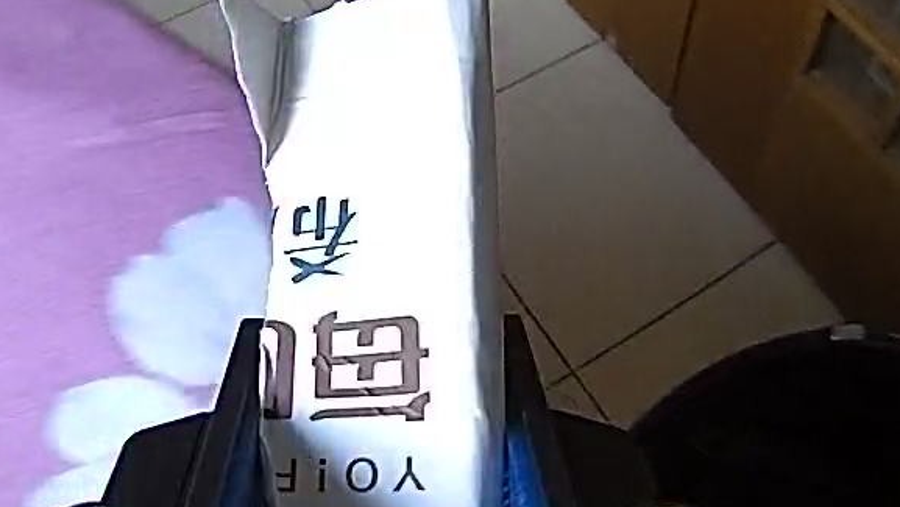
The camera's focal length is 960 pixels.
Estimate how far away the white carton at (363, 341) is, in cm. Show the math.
True size ≈ 2.6 cm
Opposite edges: (262, 347), (502, 334)
Apparent size = sqrt((502 - 262)^2 + (347 - 334)^2) = 240 px
Depth = focal length * true size / apparent size = 960 * 2.6 / 240 = 10.4 cm
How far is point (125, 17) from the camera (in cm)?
26.9
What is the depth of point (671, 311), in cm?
83.4
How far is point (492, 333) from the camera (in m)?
0.10
